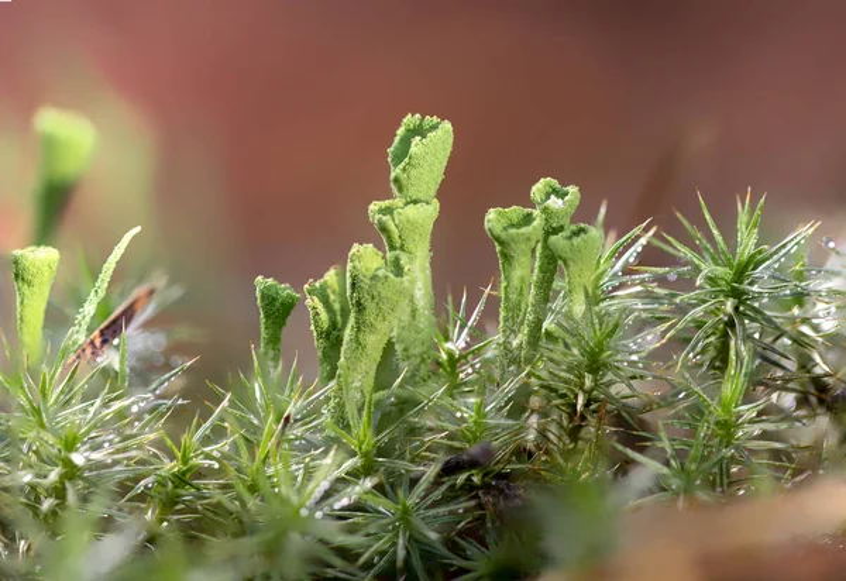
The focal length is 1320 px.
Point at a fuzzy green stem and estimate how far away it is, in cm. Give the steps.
Position in the image: (544, 257)
Endpoints: (528, 363), (557, 182)
Size in the image = √((557 - 528)² + (363 - 182)²) = 183 px
Real size ≈ 1.7 cm
Distance = focal length × real size / size in the image = 1320 × 1.7 / 183 = 12.3 cm
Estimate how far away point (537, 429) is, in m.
0.122
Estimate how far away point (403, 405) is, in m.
0.123
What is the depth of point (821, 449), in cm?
12.1
